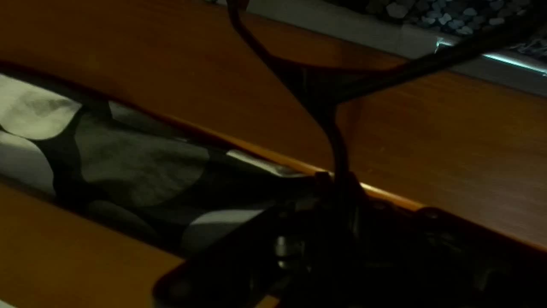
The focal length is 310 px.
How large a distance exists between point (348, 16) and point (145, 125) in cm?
127.9

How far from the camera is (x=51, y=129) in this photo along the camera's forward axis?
22.7cm

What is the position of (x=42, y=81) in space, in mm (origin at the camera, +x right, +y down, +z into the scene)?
(-168, -53, 226)

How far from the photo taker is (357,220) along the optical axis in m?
0.13

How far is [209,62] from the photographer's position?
220 millimetres

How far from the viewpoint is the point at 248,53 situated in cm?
21.8

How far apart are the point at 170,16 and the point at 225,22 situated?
42mm

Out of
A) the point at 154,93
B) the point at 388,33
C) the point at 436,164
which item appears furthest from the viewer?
the point at 388,33

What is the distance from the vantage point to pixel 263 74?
21.5cm

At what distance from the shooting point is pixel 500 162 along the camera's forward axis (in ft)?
0.64

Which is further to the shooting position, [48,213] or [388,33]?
[388,33]

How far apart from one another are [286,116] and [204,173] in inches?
2.71

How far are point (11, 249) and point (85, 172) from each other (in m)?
0.07

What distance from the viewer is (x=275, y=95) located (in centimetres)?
21.2

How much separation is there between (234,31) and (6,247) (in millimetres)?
216

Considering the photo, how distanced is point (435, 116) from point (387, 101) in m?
0.03

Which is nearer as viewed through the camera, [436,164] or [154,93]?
[436,164]

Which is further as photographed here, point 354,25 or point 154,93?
point 354,25

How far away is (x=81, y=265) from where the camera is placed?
208 mm

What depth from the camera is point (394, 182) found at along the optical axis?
198 millimetres

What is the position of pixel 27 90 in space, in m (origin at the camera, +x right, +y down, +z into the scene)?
(-0.179, -0.047, 0.227)

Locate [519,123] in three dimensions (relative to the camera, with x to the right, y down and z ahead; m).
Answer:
(0.152, -0.020, 0.196)

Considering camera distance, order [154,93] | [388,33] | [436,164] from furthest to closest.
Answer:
[388,33] > [154,93] > [436,164]
